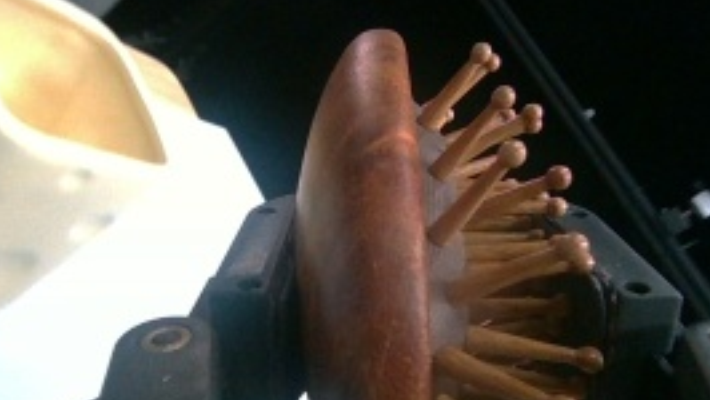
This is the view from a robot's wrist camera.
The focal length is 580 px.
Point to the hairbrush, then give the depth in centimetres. (372, 305), 7.0 cm
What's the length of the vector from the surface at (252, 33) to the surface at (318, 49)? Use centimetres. approximately 18.3 cm
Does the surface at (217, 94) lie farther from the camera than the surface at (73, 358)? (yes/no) yes
